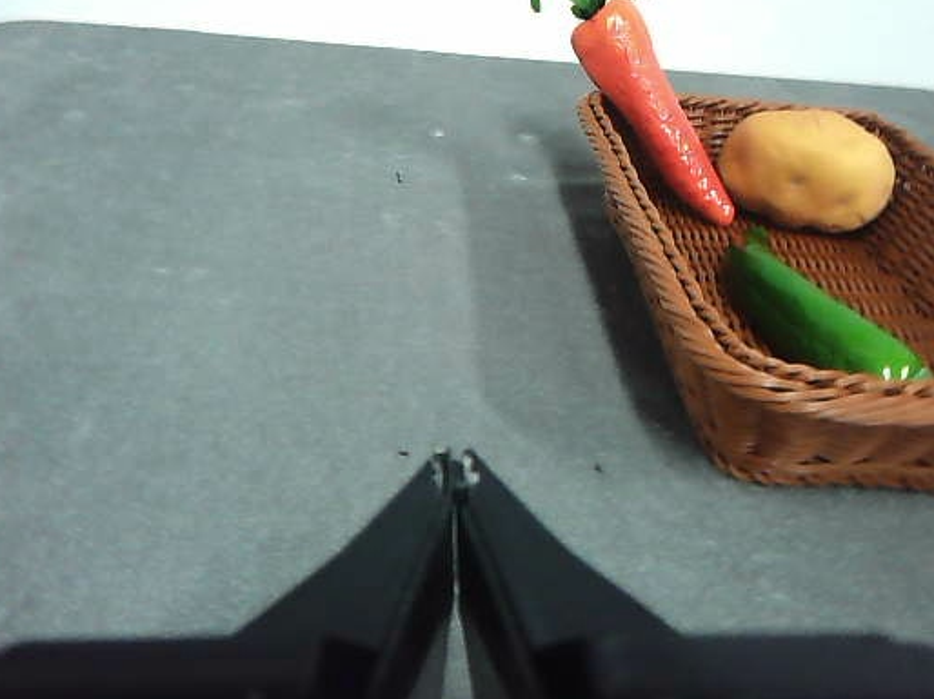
(1) Along the gripper's forward direction, how far do the fingertips have left to the dark-green pepper @ <814, 318>?
Solution: 19.9 centimeters
(2) What's the left-right separation from the fingertips to the red-orange carrot @ <651, 102>?
Solution: 10.9 centimeters to the right
(3) Still short of the brown wicker basket @ <804, 409> after the jaws advance 19 centimeters straight ahead? Answer yes or no.
Solution: no
(4) My fingers vs the round orange-yellow fruit @ <804, 167>: how far apart, left to right?
Solution: 18.6 centimeters to the right
